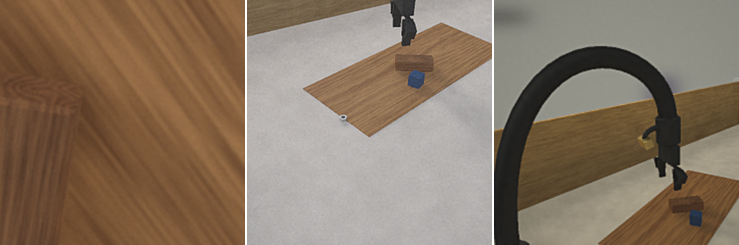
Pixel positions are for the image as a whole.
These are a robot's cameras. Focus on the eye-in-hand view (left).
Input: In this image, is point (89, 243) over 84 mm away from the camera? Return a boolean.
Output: true
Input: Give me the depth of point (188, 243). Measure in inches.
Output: Roughly 7.9 in.
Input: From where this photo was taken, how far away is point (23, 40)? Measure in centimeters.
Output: The camera is 18.3 cm from point (23, 40).
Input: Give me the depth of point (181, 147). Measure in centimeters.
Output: Depth: 19.1 cm.
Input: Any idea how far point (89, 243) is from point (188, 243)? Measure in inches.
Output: ~1.1 in
